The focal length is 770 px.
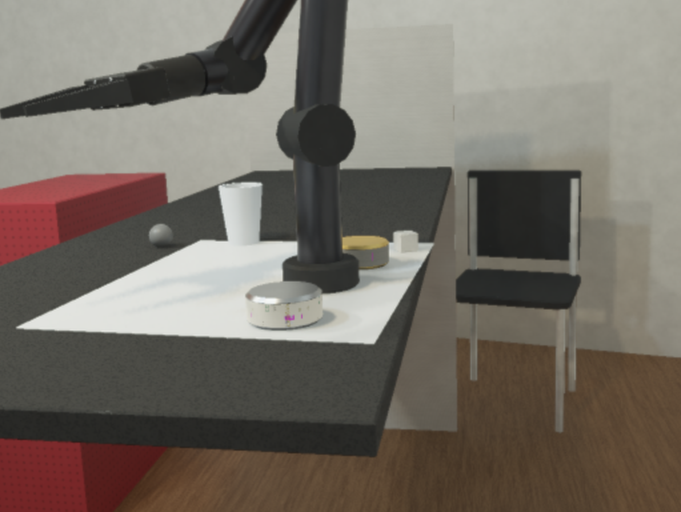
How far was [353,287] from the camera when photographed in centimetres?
98.5

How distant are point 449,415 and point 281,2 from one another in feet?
6.423

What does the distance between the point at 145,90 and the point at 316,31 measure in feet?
0.708

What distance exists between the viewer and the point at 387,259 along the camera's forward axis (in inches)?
43.36

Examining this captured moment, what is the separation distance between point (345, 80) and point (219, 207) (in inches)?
35.61

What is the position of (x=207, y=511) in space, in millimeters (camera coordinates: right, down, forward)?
(-382, 730, 2217)

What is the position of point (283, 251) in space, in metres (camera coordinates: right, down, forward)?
(-0.092, -0.008, 1.235)

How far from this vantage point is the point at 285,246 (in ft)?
4.192

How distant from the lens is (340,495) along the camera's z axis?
228.0cm

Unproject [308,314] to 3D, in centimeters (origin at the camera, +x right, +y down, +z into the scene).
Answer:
(-3.4, 6.2, 82.4)

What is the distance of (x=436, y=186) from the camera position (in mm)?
2002

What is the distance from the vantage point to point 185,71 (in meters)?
0.965

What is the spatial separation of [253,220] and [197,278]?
239mm

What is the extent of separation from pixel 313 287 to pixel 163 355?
18.6cm

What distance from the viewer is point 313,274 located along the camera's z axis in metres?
0.953

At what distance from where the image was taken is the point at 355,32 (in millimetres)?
2446

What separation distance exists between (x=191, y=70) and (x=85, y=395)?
18.67 inches

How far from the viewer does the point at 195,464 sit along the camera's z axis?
249.8 cm
